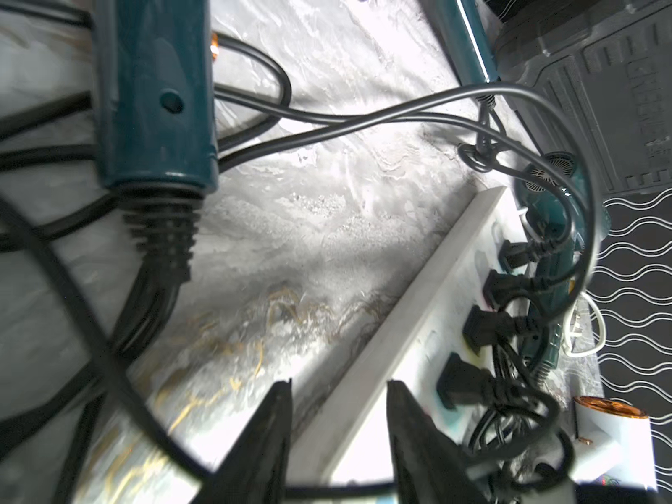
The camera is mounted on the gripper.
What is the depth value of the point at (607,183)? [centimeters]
45.6 cm
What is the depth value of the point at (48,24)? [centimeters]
9.5 cm
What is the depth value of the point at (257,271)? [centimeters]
13.6 cm
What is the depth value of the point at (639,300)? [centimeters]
53.5 cm
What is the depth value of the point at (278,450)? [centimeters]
8.0 cm
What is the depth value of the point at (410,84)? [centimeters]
22.9 cm
